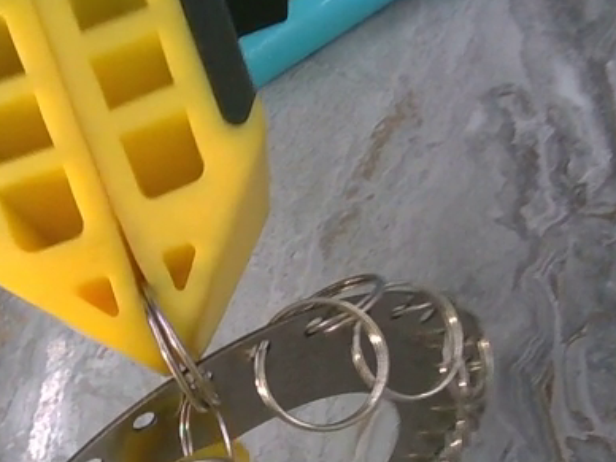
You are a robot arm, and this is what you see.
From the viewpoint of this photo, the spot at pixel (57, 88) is 8.4 centimetres away.
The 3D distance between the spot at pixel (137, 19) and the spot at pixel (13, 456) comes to 21.9 centimetres.
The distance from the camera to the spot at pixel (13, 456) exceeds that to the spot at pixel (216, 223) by 14.9 centimetres.
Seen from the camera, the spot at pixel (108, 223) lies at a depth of 8.6 centimetres.
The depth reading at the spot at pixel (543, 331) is 28.8 centimetres.
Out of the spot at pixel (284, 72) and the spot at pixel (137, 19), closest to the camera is the spot at pixel (137, 19).
